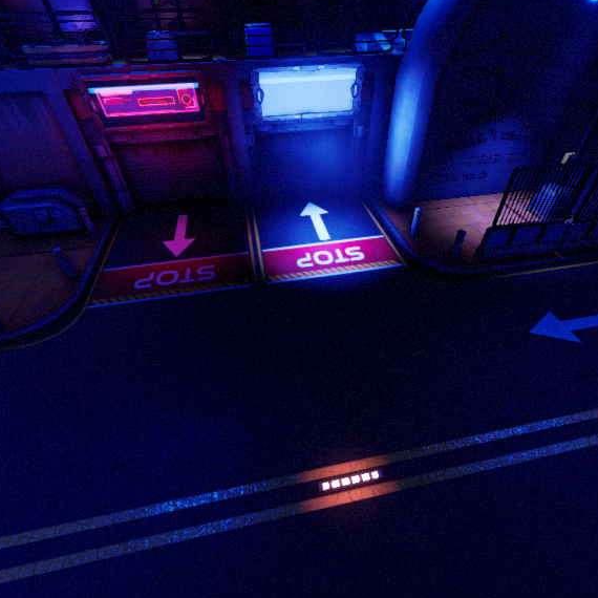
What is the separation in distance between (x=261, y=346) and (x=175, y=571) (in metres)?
4.55

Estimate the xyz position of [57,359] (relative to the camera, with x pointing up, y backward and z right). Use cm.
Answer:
(-149, -842, -589)

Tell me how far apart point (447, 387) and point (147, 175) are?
13.0 meters

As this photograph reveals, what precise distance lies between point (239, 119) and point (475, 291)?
9690 mm

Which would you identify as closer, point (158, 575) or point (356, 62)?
point (158, 575)

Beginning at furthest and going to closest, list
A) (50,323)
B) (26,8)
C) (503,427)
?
(26,8)
(50,323)
(503,427)

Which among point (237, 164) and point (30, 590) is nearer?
point (30, 590)

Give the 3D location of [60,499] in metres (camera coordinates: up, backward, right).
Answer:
(-3.56, -6.02, -4.21)

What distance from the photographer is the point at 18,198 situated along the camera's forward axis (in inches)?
459

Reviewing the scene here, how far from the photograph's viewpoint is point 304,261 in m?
11.0

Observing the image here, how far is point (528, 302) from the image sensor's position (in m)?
9.22

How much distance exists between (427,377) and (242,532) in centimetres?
486

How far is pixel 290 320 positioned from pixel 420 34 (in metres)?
9.37

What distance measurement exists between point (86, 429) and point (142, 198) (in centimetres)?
1001

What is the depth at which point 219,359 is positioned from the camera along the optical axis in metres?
8.19

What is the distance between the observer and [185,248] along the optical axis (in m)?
11.9

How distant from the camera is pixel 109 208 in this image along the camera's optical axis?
13236 millimetres

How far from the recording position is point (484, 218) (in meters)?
12.3

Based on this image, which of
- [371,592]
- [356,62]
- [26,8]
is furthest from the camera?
[26,8]

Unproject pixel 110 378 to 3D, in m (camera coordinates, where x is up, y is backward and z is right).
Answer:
(-1.85, -7.93, -4.35)

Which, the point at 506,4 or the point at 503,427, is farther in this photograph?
the point at 506,4

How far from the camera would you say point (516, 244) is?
404 inches

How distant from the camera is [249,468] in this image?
6.25 m
